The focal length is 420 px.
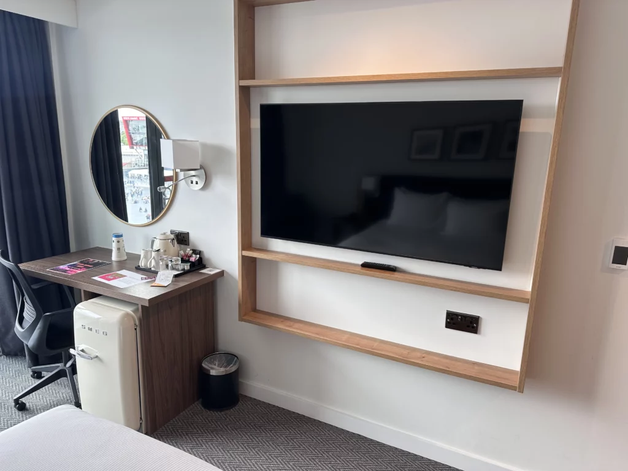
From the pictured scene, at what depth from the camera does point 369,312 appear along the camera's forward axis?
217 centimetres

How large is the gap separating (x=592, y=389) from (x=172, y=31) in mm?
2778

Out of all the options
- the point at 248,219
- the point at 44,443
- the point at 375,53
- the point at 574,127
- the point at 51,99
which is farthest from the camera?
the point at 51,99

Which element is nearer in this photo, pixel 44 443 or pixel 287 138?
pixel 44 443

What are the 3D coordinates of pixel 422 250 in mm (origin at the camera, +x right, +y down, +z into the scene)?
(487, 68, 1891)

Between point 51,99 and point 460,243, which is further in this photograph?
point 51,99

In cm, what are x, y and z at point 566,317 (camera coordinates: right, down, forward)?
(107, 34, 177)

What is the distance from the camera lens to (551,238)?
1.74 m

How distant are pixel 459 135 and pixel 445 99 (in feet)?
0.65

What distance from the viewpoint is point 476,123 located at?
1.68 metres

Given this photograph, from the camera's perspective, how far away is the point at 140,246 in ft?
9.33

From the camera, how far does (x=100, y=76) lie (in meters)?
2.76

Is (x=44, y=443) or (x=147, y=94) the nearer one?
(x=44, y=443)

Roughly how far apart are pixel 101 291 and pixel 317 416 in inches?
54.6

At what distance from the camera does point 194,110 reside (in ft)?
7.98

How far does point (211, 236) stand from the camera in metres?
2.53

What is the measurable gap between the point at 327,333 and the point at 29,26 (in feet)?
9.01

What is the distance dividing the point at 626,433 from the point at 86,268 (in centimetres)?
287

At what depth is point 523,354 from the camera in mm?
1744

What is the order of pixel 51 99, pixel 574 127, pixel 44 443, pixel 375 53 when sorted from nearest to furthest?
pixel 44 443
pixel 574 127
pixel 375 53
pixel 51 99

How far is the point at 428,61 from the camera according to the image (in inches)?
72.0

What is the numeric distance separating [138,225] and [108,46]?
3.79 ft

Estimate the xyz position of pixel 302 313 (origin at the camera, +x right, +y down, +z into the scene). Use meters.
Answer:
(-0.07, 0.44, 2.36)
